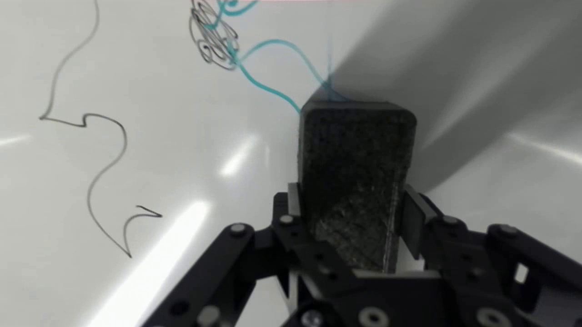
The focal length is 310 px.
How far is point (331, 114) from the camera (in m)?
0.131
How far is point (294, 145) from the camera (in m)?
0.161
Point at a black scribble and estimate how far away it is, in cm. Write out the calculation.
Position in the image: (213, 43)
Edge pixels: (198, 48), (225, 22)
Size in the image = sqrt((225 - 198)**2 + (48 - 22)**2) = 37 px
Actual size ~ 1.8 cm
Depth = focal length * actual size / size in the image = 310 * 1.8 / 37 = 15.1 cm
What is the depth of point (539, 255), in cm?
10.2
